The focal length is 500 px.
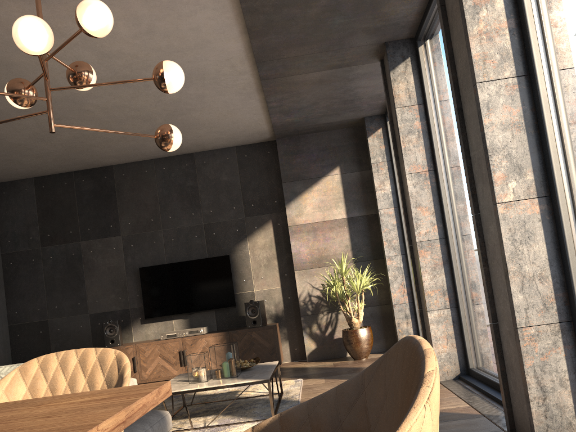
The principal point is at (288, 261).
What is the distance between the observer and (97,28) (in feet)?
8.50

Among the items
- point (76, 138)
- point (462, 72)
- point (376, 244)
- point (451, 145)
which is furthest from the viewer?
point (376, 244)

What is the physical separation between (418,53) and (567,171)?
249cm

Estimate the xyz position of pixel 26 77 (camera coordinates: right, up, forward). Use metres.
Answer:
(-2.24, 1.58, 4.26)

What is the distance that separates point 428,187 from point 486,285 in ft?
5.90

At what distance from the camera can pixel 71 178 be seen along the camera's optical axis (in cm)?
704

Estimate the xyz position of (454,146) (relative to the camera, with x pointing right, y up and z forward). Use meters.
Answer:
(1.29, 0.89, 3.85)

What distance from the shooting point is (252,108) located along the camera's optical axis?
5.65m

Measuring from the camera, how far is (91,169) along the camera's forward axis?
703 centimetres

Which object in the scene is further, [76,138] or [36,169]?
[36,169]

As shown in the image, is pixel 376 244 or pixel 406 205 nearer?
pixel 406 205

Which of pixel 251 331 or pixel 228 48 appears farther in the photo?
pixel 251 331

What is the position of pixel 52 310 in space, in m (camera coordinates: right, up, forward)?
(-3.29, -0.68, 6.94)

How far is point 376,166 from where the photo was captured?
20.6 feet

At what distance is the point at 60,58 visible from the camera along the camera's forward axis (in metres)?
4.04

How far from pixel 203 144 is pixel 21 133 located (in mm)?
2189

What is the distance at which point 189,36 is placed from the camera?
3.97 meters

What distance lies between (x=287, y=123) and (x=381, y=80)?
1.36 m

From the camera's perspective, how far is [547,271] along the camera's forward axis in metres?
2.36

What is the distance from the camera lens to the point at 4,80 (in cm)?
426

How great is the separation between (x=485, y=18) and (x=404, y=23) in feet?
6.13

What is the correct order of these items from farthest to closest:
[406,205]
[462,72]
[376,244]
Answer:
[376,244] → [406,205] → [462,72]

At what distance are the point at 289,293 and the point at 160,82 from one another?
4174 millimetres
